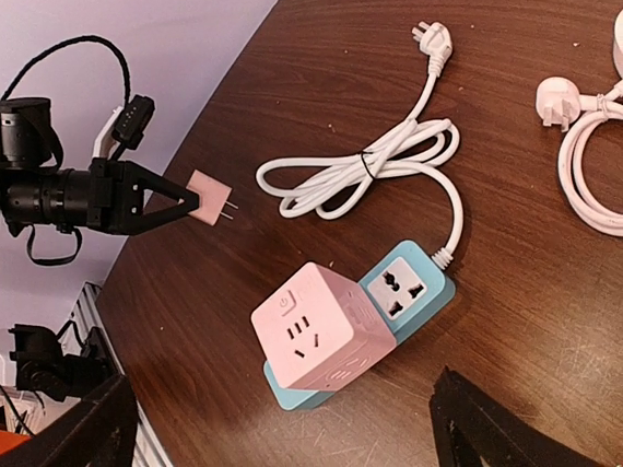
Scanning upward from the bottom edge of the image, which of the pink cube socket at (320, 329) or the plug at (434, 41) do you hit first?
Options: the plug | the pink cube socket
the pink cube socket
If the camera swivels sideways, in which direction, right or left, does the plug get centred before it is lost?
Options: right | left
right
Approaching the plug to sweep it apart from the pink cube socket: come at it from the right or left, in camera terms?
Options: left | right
left
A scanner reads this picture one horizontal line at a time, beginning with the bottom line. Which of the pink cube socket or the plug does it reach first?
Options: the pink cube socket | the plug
the pink cube socket
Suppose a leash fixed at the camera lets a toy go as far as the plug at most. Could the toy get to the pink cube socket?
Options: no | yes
yes
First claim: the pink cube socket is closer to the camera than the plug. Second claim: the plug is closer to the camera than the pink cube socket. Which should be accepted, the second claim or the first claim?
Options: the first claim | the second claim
the first claim
